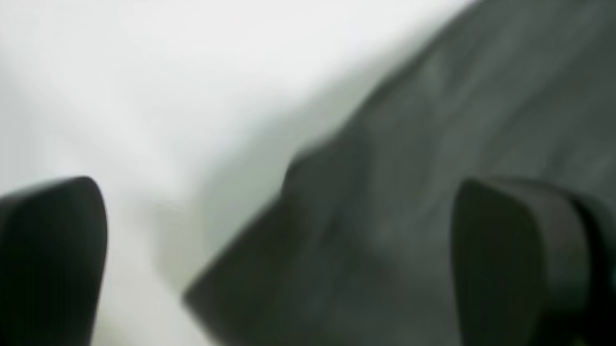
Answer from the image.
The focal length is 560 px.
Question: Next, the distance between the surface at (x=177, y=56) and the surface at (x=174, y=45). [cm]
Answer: 0.4 cm.

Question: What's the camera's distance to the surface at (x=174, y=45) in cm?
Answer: 17.7 cm.

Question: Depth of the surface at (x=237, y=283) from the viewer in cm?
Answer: 16.1 cm.

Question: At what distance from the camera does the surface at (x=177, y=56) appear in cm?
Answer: 17.6 cm.

